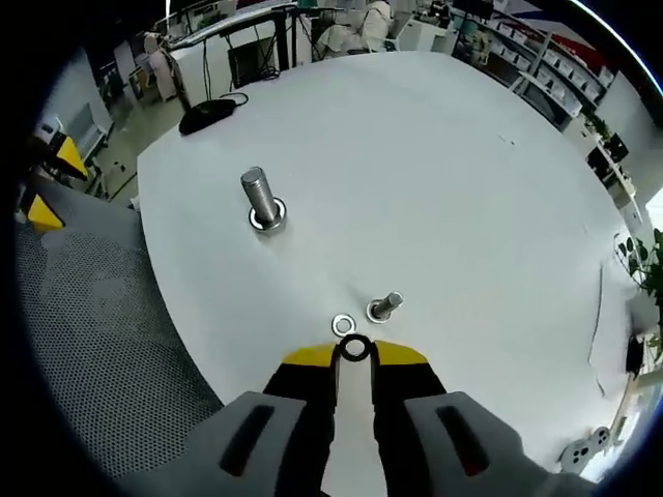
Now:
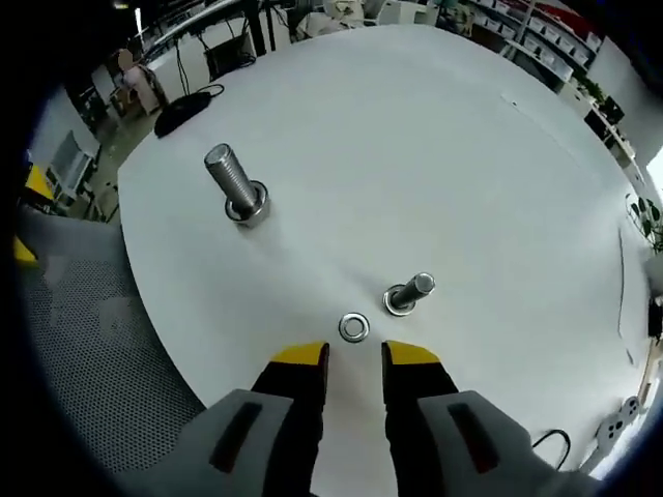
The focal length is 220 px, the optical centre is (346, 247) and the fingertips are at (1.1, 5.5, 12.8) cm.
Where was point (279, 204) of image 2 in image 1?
[293, 218]
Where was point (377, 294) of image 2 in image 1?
[362, 304]
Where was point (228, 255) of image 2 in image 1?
[246, 256]
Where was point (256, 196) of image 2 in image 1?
[276, 211]
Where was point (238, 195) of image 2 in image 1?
[264, 210]
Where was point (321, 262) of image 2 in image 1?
[323, 273]
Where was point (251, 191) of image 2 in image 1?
[273, 207]
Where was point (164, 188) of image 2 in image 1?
[186, 186]
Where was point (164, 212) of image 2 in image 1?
[186, 209]
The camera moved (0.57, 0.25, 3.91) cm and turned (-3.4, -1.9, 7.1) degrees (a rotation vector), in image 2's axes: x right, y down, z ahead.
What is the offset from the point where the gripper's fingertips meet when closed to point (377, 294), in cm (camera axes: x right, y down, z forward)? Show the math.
Match in image 1: (362, 304)
Lens distortion: small
Without the rotation = (362, 304) rotated by (3.4, 1.9, -7.1) degrees = (375, 288)
Disparity in y = 288 - 294 = -6 px, too small to triangulate
Estimated depth: about 14.1 cm
Right of the camera = (x - centre x) * depth / focal length = (377 - 346) * 14.1 / 220 = 2.0 cm
Down from the camera = (y - centre y) * depth / focal length = (294 - 247) * 14.1 / 220 = 3.0 cm
From the fingertips = (right, down, depth) - fingertips = (2.0, 3.0, 14.1) - (1.1, 5.5, 12.8) = (0.9, -2.5, 1.3) cm
Would closing now pinch that exact spot? no
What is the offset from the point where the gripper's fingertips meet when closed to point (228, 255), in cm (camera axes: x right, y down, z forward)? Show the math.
Match in image 1: (246, 256)
Lens distortion: too large to triangulate
Estimated depth: about 15.2 cm
Right of the camera: about -9.1 cm
Down from the camera: about 0.6 cm
From the fingertips = (right, down, depth) - fingertips = (-9.1, 0.6, 15.2) - (1.1, 5.5, 12.8) = (-10.2, -4.9, 2.4) cm
Would closing now pinch that exact spot? no
